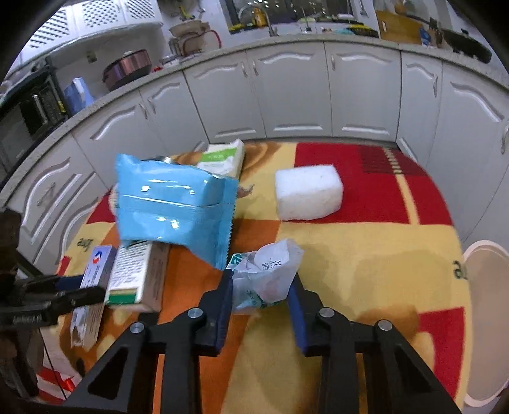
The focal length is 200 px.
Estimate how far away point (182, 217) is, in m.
0.13
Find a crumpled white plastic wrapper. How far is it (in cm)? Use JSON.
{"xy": [267, 274], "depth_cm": 10.7}
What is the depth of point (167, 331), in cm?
6.9
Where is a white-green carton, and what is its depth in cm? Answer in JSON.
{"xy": [223, 158], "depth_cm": 23.5}
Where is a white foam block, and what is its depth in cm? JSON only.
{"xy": [309, 191], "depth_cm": 15.5}
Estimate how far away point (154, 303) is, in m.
0.14
